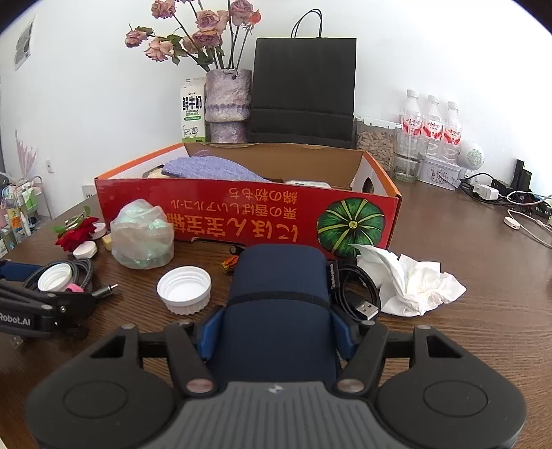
How far away from the viewer does point [163, 290] sit?
[A] 751 millimeters
[B] 1549 millimeters
[C] 177 millimeters
[D] 364 millimeters
-> [C]
Report the depth value at point [99, 180].
[A] 238 millimeters
[B] 367 millimeters
-> [A]
Which of the two, point [387, 373] or point [429, 301], is further from the camera?
[A] point [387, 373]
[B] point [429, 301]
-> [B]
Estimate the camera's range to point [94, 117].
[A] 1581 millimeters
[B] 3082 millimeters
[C] 811 millimeters
[D] 416 millimeters
-> [C]
How far back is point [233, 259] relative to point [163, 365], as seen by the camera?
[A] 164 millimeters
[B] 83 millimeters
-> [B]
What is the direct line distance between point [94, 117] and point [163, 365]?
[A] 1197 millimeters
[B] 607 millimeters
-> [A]
